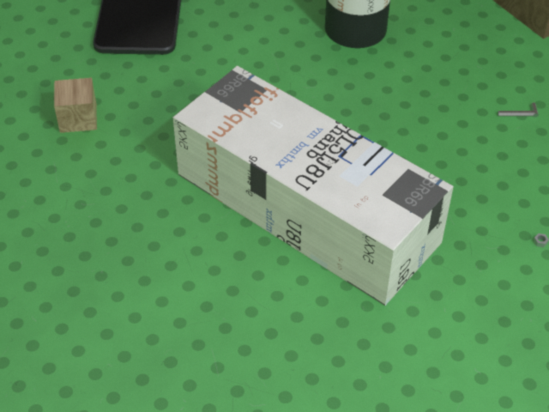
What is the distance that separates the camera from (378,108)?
3.004 feet

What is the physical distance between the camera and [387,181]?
76.6 centimetres

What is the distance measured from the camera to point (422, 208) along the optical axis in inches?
29.49

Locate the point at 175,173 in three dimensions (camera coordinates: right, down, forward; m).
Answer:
(-0.083, -0.027, 0.863)

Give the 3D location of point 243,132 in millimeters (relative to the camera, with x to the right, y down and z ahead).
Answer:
(-24, -57, 798)

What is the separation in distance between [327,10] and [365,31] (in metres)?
0.042

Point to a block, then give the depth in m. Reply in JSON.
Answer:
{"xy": [75, 105], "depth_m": 0.872}

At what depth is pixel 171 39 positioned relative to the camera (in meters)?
0.962

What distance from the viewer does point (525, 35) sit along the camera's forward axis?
982 millimetres

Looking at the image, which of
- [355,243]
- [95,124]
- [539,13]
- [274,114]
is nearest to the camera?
[355,243]

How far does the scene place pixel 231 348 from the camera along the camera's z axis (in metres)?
0.752

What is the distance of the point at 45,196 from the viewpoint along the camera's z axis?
84.6 cm

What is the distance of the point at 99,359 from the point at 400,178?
25.8 centimetres

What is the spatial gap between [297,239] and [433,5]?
0.337 m

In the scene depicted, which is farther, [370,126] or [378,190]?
[370,126]

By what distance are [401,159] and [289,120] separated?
9.4 centimetres

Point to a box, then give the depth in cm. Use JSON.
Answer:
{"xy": [312, 182], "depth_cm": 76.5}

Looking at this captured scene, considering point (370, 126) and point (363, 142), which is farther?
point (370, 126)

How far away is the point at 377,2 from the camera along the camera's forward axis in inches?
36.69
